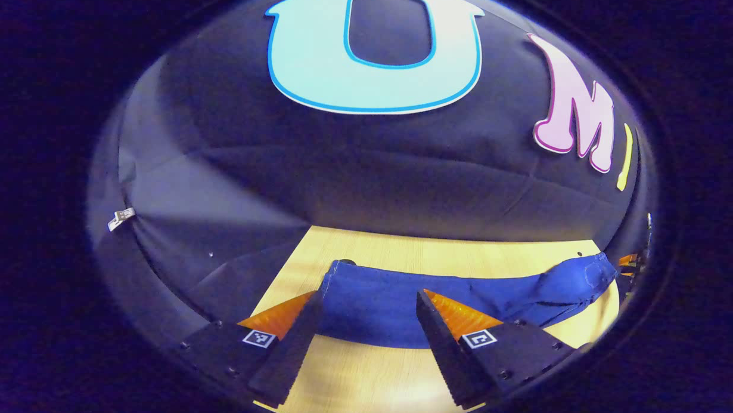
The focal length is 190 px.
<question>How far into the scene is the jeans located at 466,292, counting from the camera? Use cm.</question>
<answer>Roughly 32.3 cm.</answer>
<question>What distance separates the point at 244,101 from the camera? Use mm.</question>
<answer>Roughly 219 mm.</answer>
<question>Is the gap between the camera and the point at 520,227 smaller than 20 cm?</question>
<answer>No.</answer>
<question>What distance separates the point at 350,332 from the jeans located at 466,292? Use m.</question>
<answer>Roughly 0.250 m.</answer>
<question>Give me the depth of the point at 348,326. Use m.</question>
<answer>Roughly 0.271 m.</answer>
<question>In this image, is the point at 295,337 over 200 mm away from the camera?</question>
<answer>No.</answer>
